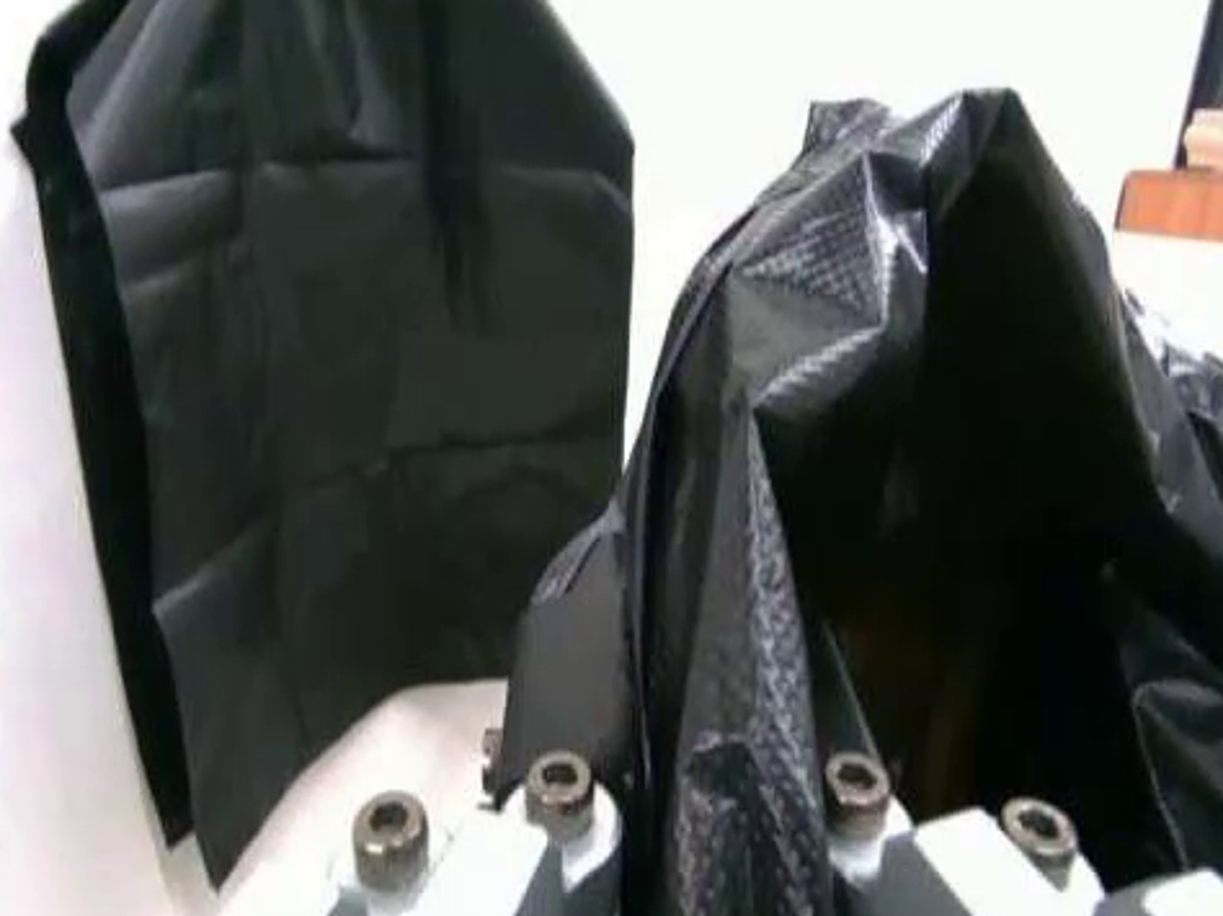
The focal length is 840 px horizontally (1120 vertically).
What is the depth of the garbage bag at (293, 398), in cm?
43.0
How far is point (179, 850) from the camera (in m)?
0.442
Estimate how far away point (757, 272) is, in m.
0.121
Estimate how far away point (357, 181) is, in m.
0.412
